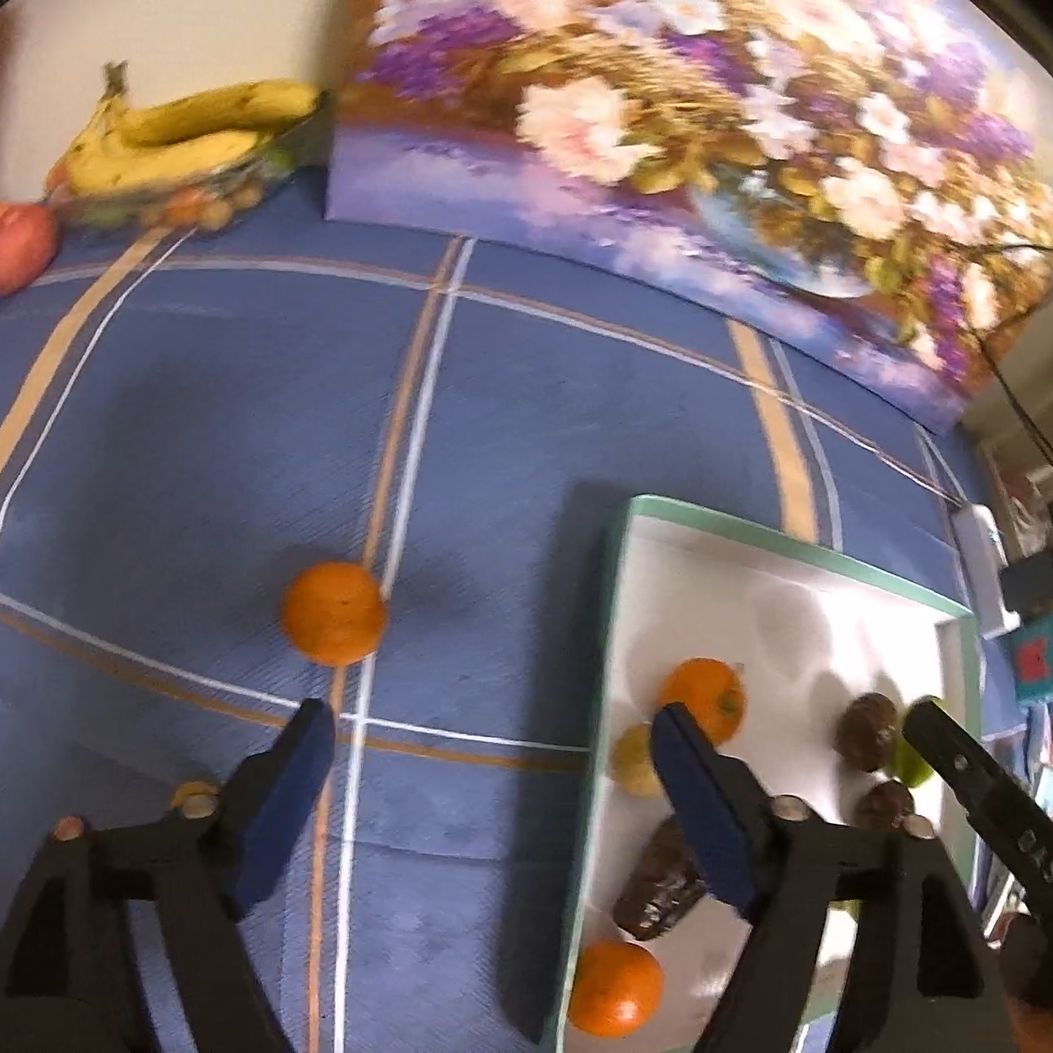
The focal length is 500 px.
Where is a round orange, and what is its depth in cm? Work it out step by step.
Pixel: (334, 612)
Edges: (317, 565), (348, 663)
Size in pixels = sqrt((348 - 317)^2 + (663 - 565)^2) = 103 px
Physical size ≈ 3.4 cm
Distance from the camera = focal length * physical size / size in pixels = 500 * 3.4 / 103 = 16.5 cm
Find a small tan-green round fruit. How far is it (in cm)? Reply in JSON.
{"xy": [631, 755], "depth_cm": 16.0}
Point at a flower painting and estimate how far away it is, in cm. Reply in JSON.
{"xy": [788, 199], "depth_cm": 21.2}
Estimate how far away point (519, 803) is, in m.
0.165
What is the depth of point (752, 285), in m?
0.273
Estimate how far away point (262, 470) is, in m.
0.189
